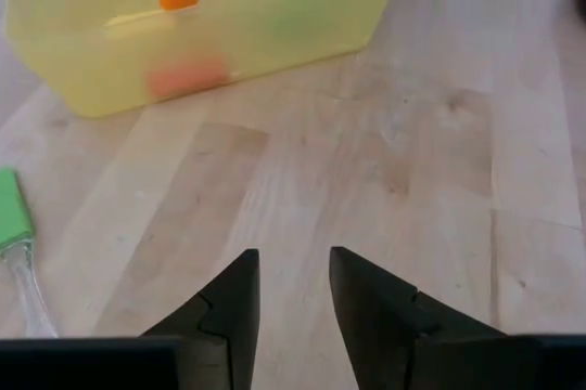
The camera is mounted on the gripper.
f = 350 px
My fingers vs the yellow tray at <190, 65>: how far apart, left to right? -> 5.9 cm to the left.
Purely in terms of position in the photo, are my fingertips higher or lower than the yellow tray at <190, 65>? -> Lower.
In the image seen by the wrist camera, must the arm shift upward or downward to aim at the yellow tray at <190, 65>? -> Up.
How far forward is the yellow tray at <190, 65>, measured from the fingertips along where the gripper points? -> 16.7 cm.
